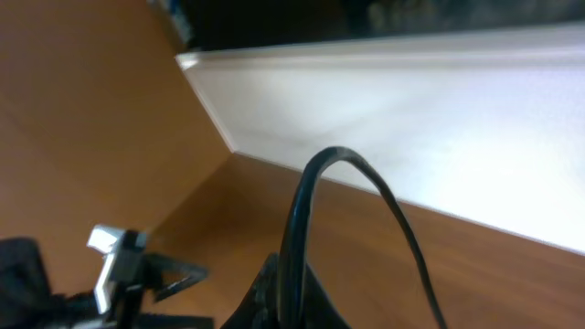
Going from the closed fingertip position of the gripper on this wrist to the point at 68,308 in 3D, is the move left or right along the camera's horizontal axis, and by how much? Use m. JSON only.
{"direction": "left", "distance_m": 0.224}

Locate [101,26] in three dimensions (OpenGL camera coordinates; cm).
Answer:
(-47.5, 34.3, -74.1)

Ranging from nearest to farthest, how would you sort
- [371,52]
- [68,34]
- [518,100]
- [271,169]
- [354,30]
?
[518,100]
[371,52]
[354,30]
[68,34]
[271,169]

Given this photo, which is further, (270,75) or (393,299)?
(270,75)

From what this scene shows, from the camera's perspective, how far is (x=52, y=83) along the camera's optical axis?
0.691 metres

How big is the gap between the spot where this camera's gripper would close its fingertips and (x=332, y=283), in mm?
602

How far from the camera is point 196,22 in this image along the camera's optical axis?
0.900 m

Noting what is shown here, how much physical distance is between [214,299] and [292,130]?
18.64 inches

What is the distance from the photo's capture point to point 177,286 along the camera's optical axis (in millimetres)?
388

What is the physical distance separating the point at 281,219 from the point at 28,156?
2.066ft

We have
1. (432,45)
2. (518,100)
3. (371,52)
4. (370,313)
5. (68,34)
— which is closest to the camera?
(518,100)

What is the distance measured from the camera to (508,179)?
510 millimetres

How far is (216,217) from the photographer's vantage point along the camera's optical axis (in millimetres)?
932

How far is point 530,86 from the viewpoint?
39.5 centimetres

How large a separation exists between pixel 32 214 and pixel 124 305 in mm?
614

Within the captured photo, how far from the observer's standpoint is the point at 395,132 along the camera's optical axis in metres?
0.595

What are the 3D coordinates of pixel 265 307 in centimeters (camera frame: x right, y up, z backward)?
(-0.5, -3.0, -6.2)

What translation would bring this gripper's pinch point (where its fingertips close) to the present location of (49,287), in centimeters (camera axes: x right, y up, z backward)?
(-23.6, -8.7, -19.4)

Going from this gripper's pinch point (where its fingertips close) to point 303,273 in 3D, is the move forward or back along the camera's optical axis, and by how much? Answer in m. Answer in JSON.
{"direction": "back", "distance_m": 0.018}

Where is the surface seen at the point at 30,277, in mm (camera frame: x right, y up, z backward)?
(-236, -104, -268)

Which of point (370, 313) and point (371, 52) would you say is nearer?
point (371, 52)

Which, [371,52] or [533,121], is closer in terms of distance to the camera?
[533,121]

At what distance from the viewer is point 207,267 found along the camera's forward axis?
0.794m

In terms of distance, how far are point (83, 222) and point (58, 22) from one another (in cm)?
50.7

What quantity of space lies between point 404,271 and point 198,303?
0.486 metres

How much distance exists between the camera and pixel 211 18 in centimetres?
84.9

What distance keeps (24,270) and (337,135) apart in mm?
598
